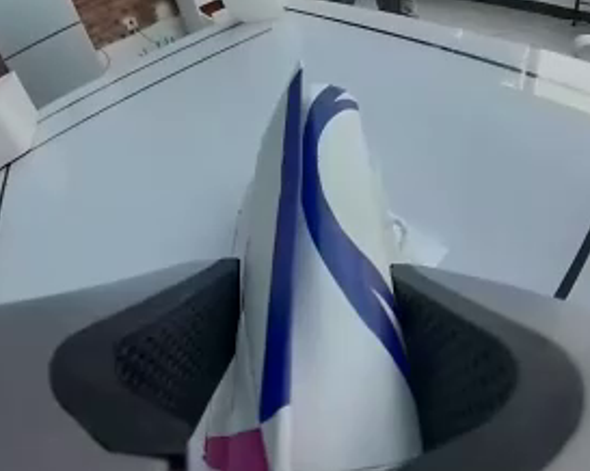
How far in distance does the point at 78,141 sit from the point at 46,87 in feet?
6.468

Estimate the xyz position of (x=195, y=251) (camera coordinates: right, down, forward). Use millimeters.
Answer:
(-57, 11, 193)

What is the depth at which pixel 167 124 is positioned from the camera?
0.281 m

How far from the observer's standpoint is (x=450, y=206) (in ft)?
0.547

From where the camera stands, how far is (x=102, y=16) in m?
1.923

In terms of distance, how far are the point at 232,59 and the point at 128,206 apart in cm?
21.3

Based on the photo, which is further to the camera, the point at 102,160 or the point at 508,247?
the point at 102,160

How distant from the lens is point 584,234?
135 mm

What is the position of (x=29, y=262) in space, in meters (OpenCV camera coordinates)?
(-0.194, 0.034, 0.219)

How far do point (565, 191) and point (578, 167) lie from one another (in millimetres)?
23

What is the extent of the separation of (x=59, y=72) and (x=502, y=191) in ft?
7.501

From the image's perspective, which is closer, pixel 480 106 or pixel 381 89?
pixel 480 106

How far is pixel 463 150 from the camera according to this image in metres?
0.184

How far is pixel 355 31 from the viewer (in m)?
0.310

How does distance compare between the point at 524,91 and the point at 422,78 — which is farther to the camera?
the point at 422,78

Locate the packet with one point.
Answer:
(312, 279)

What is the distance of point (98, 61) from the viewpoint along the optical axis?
5.503ft

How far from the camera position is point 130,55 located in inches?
88.22
